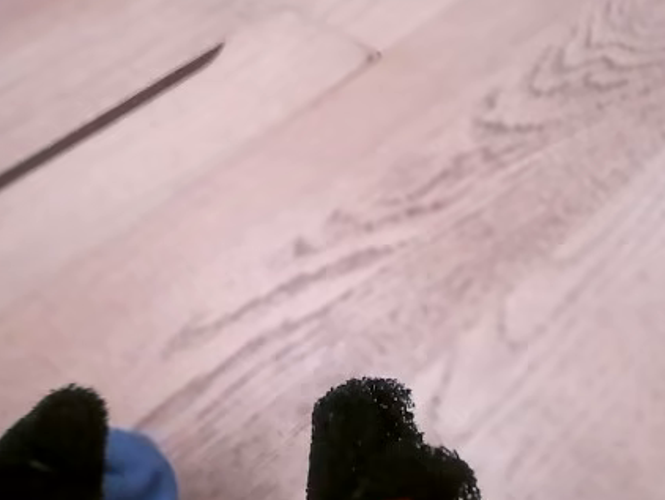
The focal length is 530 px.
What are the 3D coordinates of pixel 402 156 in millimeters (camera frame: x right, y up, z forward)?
(30, 40, 230)

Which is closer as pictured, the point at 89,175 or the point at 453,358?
the point at 453,358

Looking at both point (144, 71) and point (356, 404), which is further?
point (144, 71)

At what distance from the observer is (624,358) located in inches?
6.80

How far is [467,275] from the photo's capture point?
19.5 centimetres

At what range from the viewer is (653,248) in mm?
193

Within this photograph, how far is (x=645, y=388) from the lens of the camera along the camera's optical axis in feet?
0.548

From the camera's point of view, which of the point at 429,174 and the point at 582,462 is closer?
the point at 582,462

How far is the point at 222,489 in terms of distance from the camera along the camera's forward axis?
0.532 ft

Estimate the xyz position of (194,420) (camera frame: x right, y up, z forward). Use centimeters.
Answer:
(-4.5, -5.5, 17.5)

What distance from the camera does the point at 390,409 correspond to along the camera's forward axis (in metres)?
0.101

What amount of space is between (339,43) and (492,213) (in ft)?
0.444

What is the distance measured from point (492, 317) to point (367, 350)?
43 millimetres

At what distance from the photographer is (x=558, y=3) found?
0.912 ft

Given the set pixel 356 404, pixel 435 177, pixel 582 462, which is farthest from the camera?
pixel 435 177

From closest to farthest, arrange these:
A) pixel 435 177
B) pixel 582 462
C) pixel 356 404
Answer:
1. pixel 356 404
2. pixel 582 462
3. pixel 435 177

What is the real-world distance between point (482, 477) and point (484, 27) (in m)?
0.214

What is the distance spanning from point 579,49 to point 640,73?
29 millimetres

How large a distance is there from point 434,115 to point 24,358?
196 mm

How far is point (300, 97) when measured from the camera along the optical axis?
262mm

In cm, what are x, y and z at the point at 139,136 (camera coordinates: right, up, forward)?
(-9.7, 5.7, 26.0)

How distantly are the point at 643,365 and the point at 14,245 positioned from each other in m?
0.242

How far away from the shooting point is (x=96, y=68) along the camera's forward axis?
30.1 centimetres
